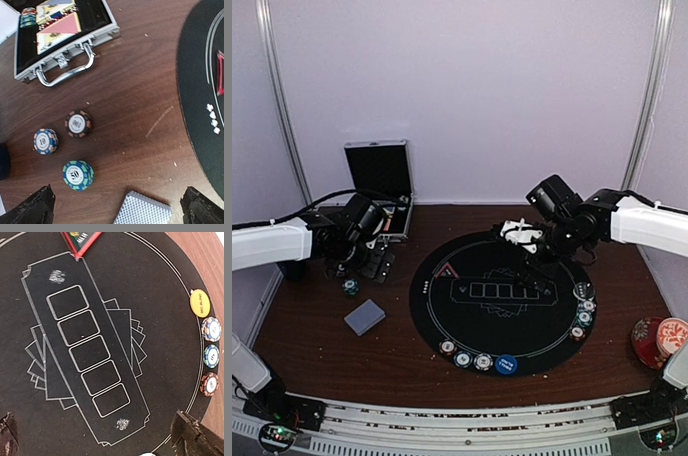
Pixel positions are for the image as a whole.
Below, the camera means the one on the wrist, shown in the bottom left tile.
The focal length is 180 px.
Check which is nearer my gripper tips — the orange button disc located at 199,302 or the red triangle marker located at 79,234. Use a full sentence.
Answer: Of the orange button disc located at 199,302 and the red triangle marker located at 79,234, the one with less distance to the fingertips is the red triangle marker.
